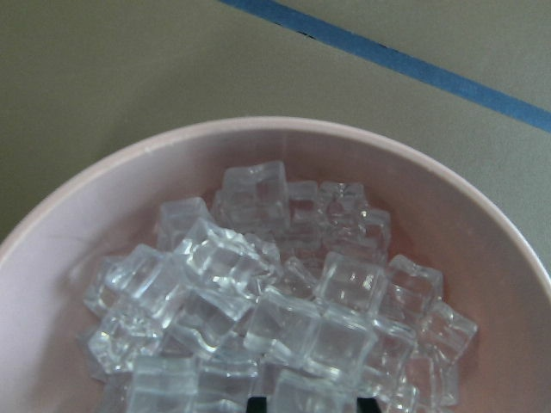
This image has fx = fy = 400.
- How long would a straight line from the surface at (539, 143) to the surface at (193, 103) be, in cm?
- 18.9 cm.
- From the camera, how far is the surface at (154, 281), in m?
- 0.153 m.
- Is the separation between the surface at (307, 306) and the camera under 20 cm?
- Yes.
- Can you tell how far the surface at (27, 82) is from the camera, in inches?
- 7.9 in.
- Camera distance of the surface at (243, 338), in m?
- 0.158 m.
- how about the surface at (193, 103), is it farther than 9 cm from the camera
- Yes.
